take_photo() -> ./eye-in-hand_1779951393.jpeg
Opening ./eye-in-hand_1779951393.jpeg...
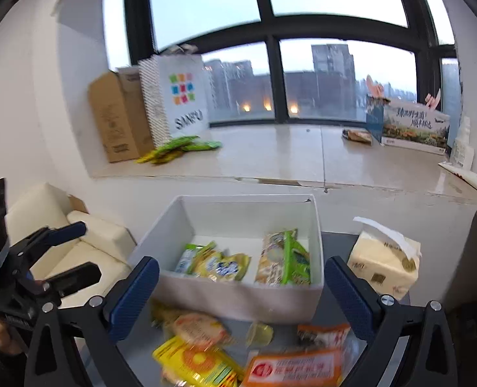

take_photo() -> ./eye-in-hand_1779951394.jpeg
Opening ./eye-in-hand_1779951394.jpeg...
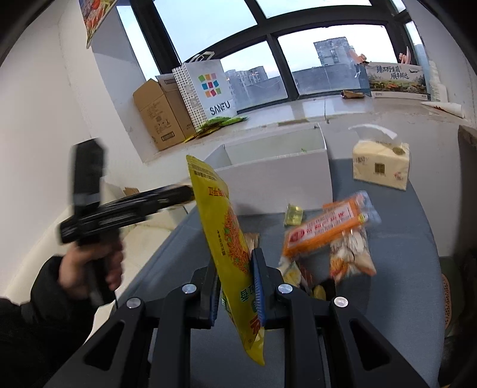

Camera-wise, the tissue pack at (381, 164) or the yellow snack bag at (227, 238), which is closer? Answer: the yellow snack bag
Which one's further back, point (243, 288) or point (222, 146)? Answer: The farther one is point (222, 146).
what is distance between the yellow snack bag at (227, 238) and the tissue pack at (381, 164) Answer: About 36.6 centimeters.
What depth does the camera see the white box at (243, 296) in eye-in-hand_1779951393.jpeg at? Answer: Approximately 23.6 centimeters.
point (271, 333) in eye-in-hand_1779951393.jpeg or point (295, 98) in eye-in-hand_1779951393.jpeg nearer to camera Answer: Point (271, 333) in eye-in-hand_1779951393.jpeg is in front.
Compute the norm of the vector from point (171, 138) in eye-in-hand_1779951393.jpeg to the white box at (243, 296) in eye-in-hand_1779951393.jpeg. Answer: 69.3 centimeters or so.
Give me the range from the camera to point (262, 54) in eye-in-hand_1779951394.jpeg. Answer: About 78.0 centimeters from the camera.
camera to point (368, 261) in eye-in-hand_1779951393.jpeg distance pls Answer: 26.1 centimeters, roughly.
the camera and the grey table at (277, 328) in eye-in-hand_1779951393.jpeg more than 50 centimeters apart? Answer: No.
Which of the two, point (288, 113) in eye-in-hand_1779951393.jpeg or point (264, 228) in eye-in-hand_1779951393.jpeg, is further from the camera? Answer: Point (288, 113) in eye-in-hand_1779951393.jpeg lies farther out.
